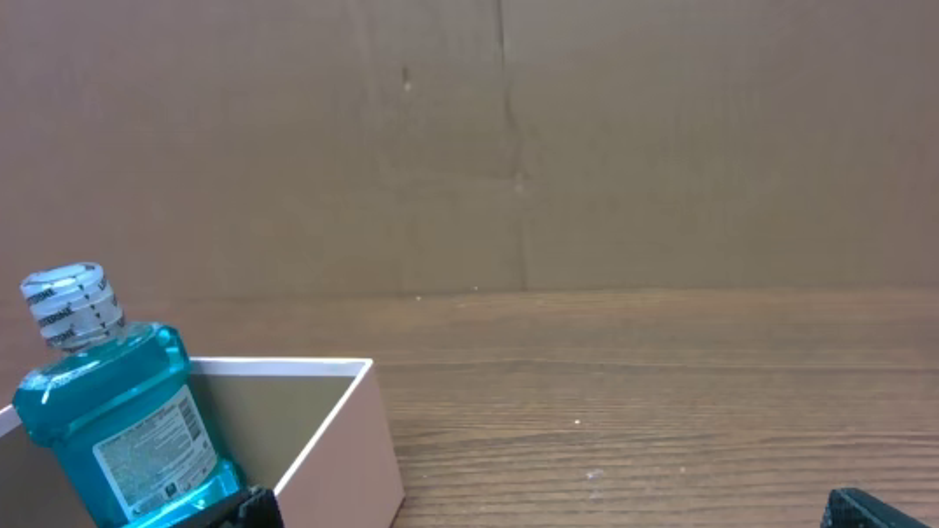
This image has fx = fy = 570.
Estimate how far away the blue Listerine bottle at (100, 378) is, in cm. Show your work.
Physical size ≈ 13.0 cm
Opposite edges: (45, 272), (164, 502)
Size in the image = √((164 - 45)² + (502 - 272)²) = 259 px
Distance from the camera = focal length × physical size / size in the image = 570 × 13.0 / 259 = 28.6 cm
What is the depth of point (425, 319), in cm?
59.5
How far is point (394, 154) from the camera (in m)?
0.586
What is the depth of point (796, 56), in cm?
50.4
